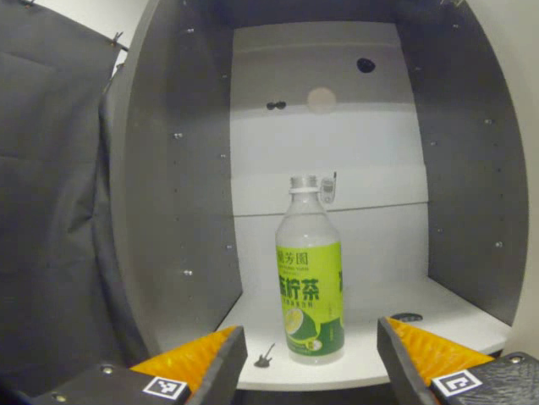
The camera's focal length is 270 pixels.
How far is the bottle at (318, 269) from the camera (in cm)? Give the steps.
Physical size ≈ 6.1 cm
Edges: (278, 272), (341, 268)
Apparent size = √((341 − 278)² + (272 − 268)²) = 63 px
Distance from the camera = focal length × physical size / apparent size = 270 × 6.1 / 63 = 26.1 cm
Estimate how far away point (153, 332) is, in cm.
17.6
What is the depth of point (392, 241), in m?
0.490
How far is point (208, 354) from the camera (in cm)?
9.6
